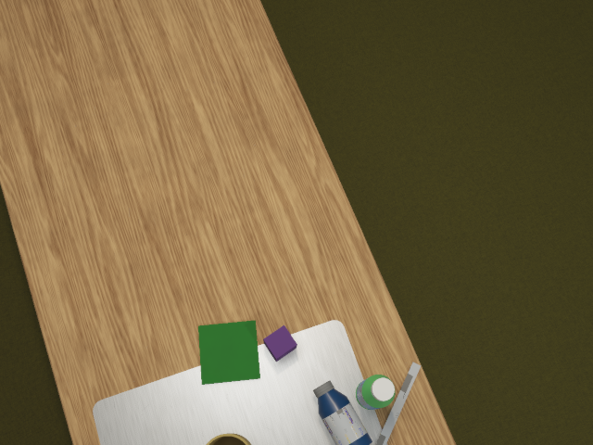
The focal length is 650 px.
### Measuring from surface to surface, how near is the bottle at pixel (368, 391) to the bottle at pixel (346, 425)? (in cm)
around 1.3cm

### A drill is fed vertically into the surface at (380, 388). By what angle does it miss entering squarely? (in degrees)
around 0 deg

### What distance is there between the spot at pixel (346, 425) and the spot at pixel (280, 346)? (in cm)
around 14.8cm

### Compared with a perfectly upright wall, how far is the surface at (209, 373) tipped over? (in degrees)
around 90 deg

